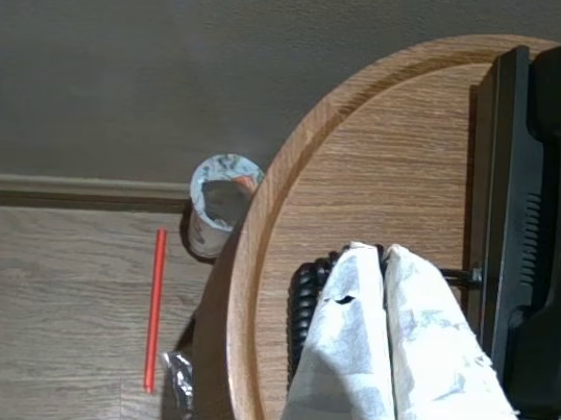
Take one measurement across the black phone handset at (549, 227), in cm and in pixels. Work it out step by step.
Actual size ≈ 20.4 cm
Endpoints: (540, 417), (559, 47)
Apparent size = sqrt((559 - 540)^2 + (417 - 47)^2) = 370 px
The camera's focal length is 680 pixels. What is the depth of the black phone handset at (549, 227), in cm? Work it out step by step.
Depth = focal length * actual size / apparent size = 680 * 20.4 / 370 = 37.5 cm
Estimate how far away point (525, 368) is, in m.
0.35
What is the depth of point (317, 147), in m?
0.40
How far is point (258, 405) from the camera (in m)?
0.35
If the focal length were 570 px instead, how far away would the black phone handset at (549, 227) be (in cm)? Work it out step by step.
Depth = focal length * actual size / apparent size = 570 * 20.4 / 370 = 31.4 cm
